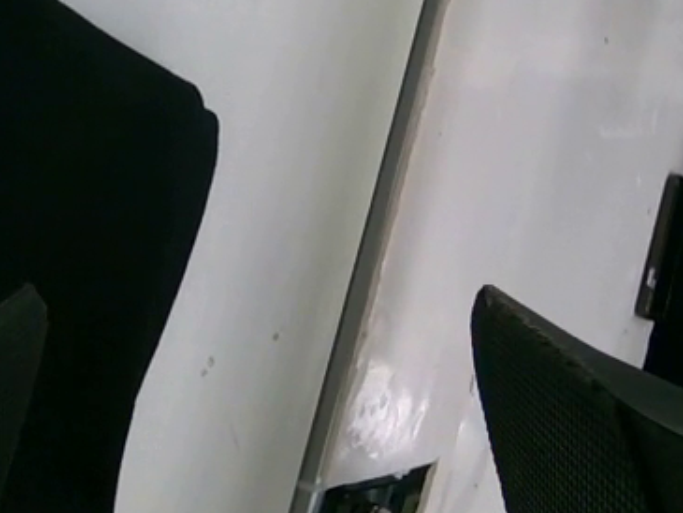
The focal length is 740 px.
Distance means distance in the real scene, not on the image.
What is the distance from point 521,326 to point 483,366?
0.020 meters

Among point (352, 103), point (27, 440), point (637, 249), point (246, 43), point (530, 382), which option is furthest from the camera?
point (637, 249)

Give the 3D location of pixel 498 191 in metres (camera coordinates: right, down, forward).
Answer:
(0.096, -0.040, 0.460)

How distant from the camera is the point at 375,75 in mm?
340

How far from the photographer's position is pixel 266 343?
0.321 meters

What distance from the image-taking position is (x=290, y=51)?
290 mm

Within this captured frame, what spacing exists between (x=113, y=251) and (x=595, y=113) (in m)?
0.449

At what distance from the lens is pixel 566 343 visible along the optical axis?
115mm

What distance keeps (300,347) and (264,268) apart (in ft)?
0.170

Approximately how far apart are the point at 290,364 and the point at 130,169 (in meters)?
0.148

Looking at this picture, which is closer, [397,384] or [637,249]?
[397,384]

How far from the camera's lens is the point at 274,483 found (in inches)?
13.79

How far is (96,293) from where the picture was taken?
21.6 centimetres

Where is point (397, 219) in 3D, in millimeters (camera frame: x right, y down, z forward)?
(27, -19, 371)

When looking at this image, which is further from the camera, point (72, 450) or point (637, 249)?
point (637, 249)

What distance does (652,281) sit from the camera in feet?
2.606

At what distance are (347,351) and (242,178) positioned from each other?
120mm

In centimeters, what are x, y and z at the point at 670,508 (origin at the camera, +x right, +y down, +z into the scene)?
(3.2, 2.4, 7.5)

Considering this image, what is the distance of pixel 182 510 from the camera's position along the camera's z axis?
30.2 centimetres

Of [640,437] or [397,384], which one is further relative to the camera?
[397,384]

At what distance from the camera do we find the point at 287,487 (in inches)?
14.16

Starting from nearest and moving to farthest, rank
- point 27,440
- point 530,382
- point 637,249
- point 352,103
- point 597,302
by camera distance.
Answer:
point 530,382, point 27,440, point 352,103, point 597,302, point 637,249

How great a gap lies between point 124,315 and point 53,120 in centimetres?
6.3
